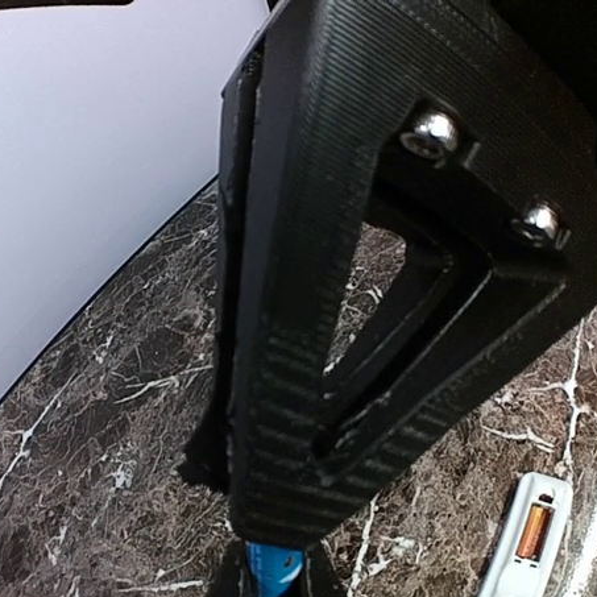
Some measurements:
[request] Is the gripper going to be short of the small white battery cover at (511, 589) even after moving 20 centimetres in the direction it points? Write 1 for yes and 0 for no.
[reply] 0
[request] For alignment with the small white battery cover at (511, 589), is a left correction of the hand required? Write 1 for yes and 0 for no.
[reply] 0
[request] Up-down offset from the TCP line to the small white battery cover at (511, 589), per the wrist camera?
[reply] down: 19.8 centimetres
